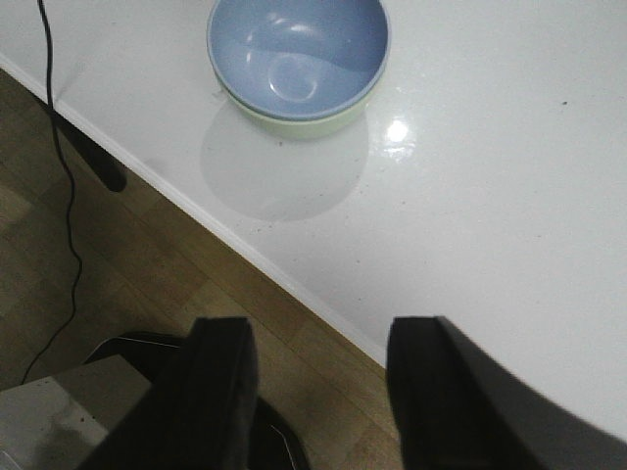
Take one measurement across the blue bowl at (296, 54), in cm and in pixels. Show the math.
True size: about 12.7 cm
Edge pixels: (212, 64), (384, 64)
Size in pixels = 384 - 212 = 172 px
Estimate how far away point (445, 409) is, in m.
0.083
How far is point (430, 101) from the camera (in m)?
0.420
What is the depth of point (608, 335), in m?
0.343
